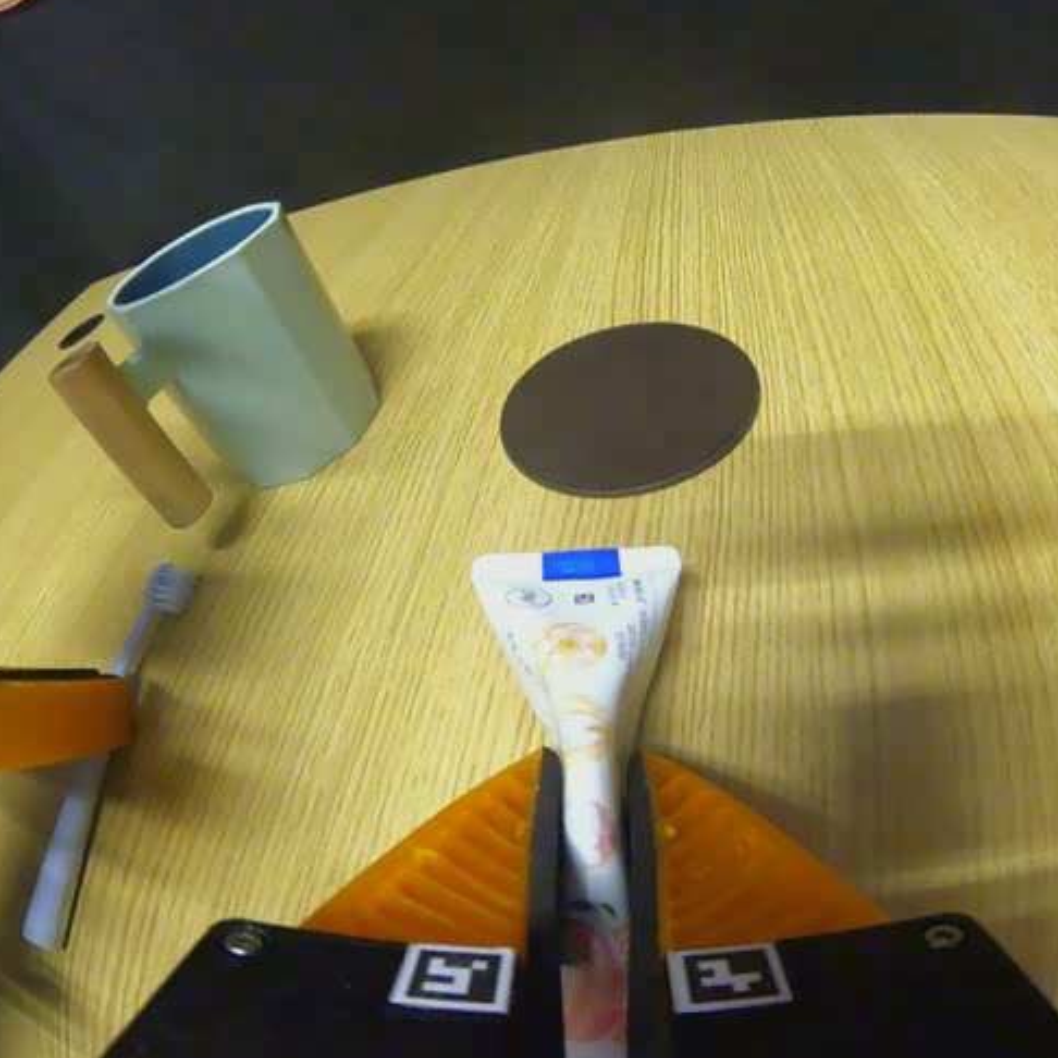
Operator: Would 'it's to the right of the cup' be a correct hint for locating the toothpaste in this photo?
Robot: yes
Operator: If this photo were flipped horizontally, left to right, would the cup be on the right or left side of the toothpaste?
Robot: right
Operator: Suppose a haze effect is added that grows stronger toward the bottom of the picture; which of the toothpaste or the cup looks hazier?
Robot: the toothpaste
